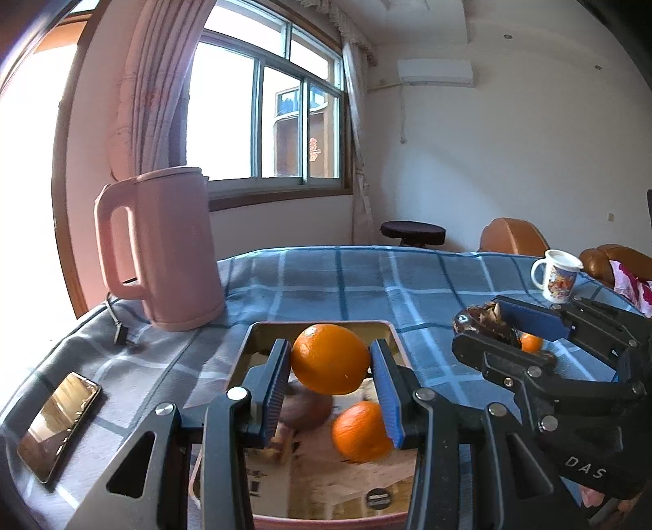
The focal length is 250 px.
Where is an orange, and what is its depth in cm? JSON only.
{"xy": [331, 361], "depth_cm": 10.8}
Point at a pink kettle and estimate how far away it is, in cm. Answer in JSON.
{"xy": [179, 289], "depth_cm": 30.6}
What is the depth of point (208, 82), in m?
0.913
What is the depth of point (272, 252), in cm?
47.5
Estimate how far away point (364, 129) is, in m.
2.155
